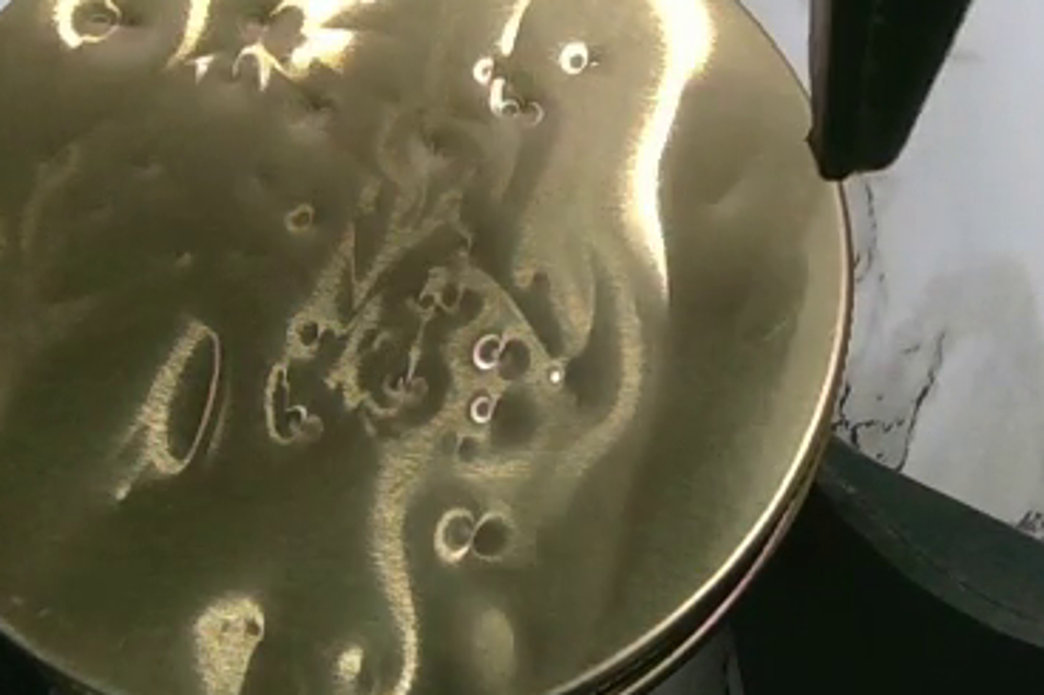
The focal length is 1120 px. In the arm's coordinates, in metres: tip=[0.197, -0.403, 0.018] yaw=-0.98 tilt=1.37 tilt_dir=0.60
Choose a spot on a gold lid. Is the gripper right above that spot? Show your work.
Gold lid: pixel (353, 293)
Spot straight below the gripper: (405, 403)
Error right in the picture ~ 0.000 m
Error up in the picture ~ -0.014 m (measured parallel to the ground, though from here the point appears above the landing spot)
Picture right, in the arm's axes = (cos(yaw), sin(yaw)) = (cos(-0.98), sin(-0.98)) = (0.557, -0.830)
Picture up, in the arm's axes = (-sin(yaw), cos(yaw)) = (0.830, 0.557)
Move = error right * picture right + error up * picture up = 0.000 * (0.557, -0.830) + (-0.014) * (0.830, 0.557) = (-0.012, -0.008) m
Goal = tip + move = (0.197, -0.403) + (-0.012, -0.008) = (0.185, -0.411) m
Distance to move = sqrt((-0.012)**2 + (-0.008)**2) = 0.014 m
Lined up (within 0.02 m)? 0.014 < 0.02, so yes
